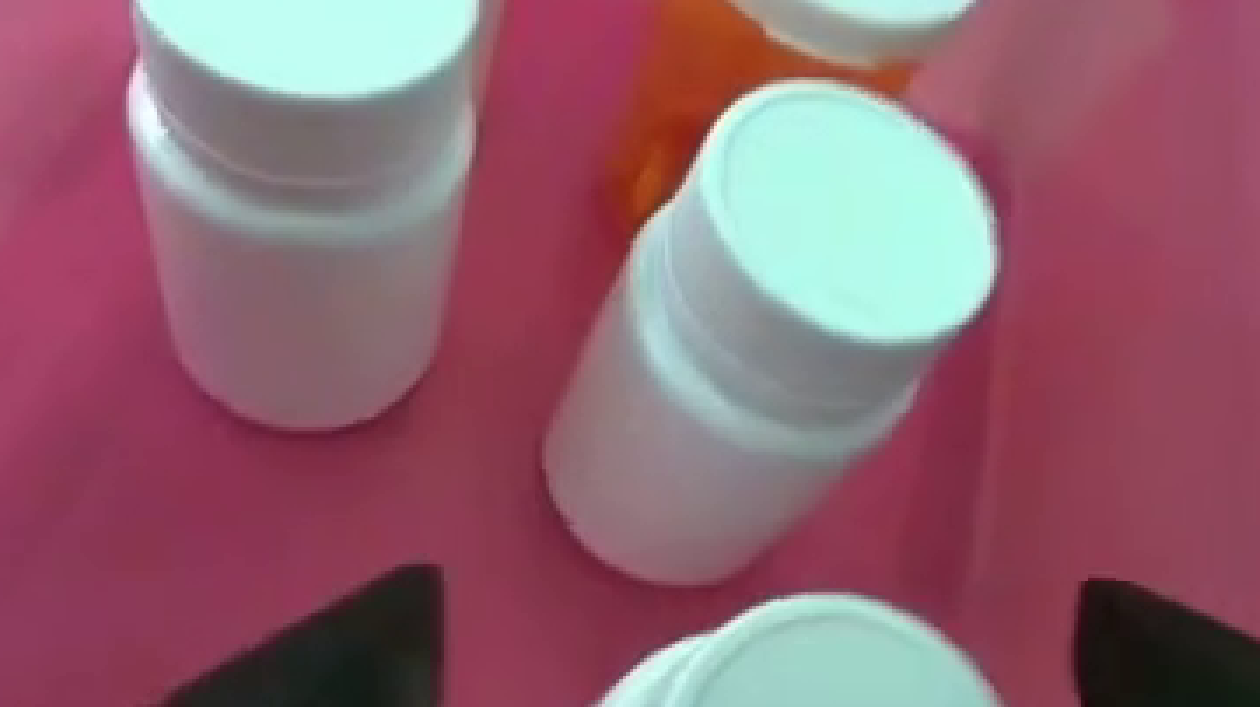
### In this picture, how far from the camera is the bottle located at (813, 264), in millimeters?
121 millimeters

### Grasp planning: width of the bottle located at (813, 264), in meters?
0.038 meters

